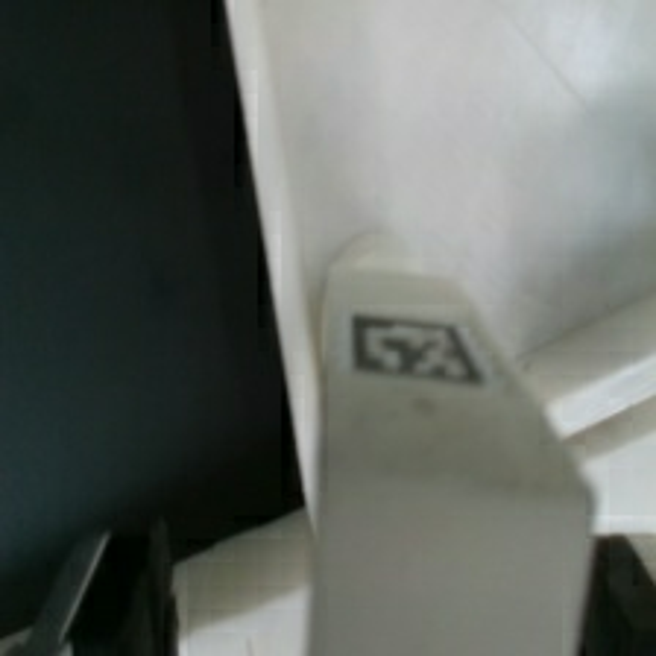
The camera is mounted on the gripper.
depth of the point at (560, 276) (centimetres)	15.0
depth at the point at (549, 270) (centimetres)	14.9
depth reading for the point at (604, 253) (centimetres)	14.9
